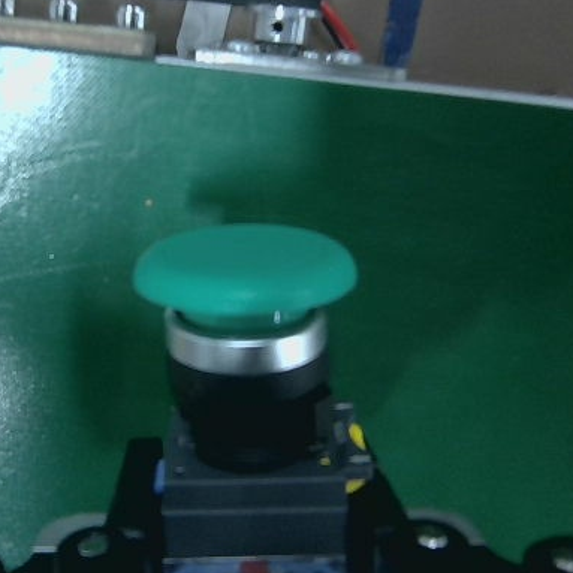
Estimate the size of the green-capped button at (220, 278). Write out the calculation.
True span ~ 4.3 cm
Opposite edges: (133, 278), (356, 278)
Span in the image = 356 - 133 = 223 px
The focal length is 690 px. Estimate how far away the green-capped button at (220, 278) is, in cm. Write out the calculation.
Depth = focal length * true span / span in the image = 690 * 4.3 / 223 = 13.3 cm
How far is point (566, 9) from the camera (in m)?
0.215
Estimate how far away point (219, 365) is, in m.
0.126
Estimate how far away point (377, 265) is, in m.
0.160
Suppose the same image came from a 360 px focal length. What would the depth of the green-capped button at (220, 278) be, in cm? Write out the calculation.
Depth = focal length * true span / span in the image = 360 * 4.3 / 223 = 6.9 cm
